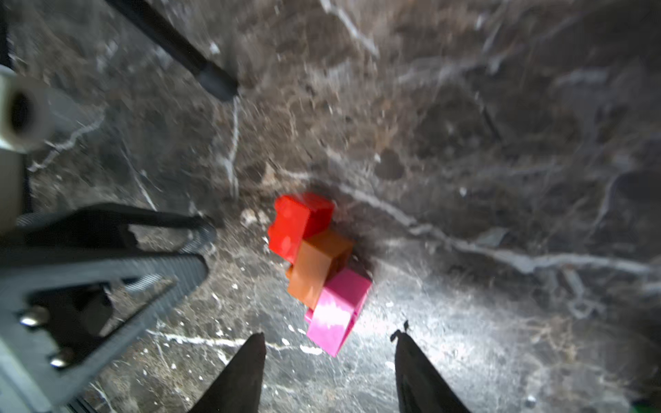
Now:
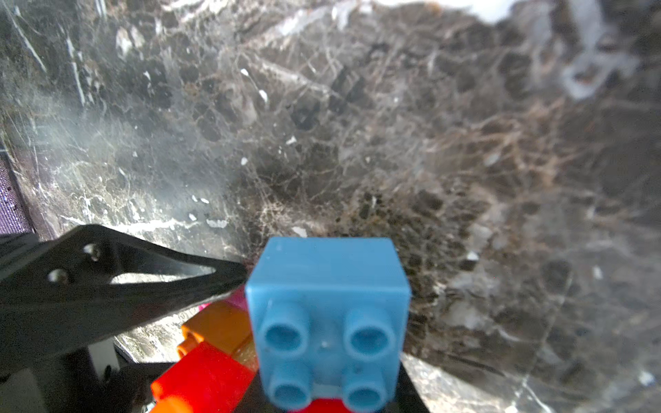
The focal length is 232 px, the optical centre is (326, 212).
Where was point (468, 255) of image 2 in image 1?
[528, 397]
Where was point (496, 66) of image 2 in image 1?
[530, 292]
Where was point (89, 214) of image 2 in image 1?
[160, 323]
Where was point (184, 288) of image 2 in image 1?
moved
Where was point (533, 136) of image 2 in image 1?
[558, 332]
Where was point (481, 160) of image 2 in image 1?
[528, 339]
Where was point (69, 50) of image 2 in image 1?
[191, 208]
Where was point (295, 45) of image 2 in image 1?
[397, 252]
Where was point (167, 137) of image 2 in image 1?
[274, 281]
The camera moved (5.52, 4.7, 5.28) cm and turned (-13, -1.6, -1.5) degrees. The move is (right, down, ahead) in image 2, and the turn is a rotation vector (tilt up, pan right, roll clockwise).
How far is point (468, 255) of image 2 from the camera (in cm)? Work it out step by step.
In image 1: (528, 397)
Lens distortion: small, but non-square pixels can throw off triangulation
Depth ≈ 7.4 cm
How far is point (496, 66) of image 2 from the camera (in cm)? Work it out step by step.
In image 1: (530, 292)
Lens distortion: small, but non-square pixels can throw off triangulation
Depth ≈ 5.8 cm
